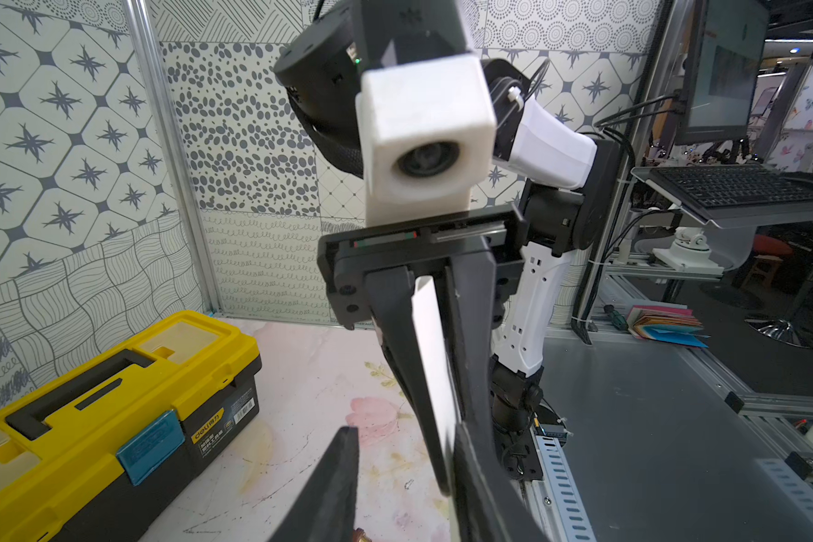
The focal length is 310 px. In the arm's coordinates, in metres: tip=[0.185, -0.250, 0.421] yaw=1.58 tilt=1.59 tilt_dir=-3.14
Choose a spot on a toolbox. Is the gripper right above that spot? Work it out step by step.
Toolbox: at (86, 457)
Going straight down, the gripper lands: below the image
Offset right in the image ≈ -0.349 m
Offset up in the image ≈ 0.153 m
Image right, in the arm's axes = (cos(yaw), sin(yaw)) = (cos(1.58), sin(1.58)) = (-0.009, 1.000)
Image up, in the arm's axes = (-sin(yaw), cos(yaw)) = (-1.000, -0.009)
Move = offset right * image right + offset up * image up = -0.349 * (-0.009, 1.000) + 0.153 * (-1.000, -0.009) = (-0.150, -0.350) m
Target = tip + move = (0.185, -0.250) + (-0.150, -0.350) = (0.035, -0.600) m
Distance to move = sqrt((-0.150)^2 + (-0.350)^2) = 0.381 m
Lined up (within 0.02 m)? 0.381 >= 0.02, so no
